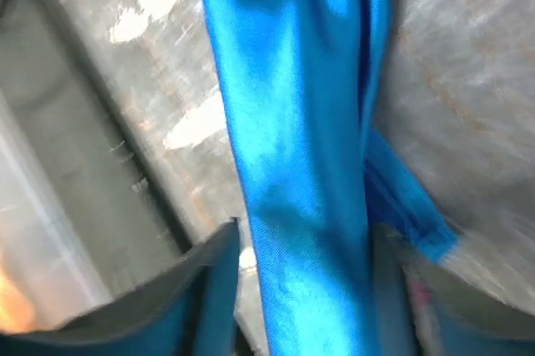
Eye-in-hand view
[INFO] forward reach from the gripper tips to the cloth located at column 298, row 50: 3.0 centimeters
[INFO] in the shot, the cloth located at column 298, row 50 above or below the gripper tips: above
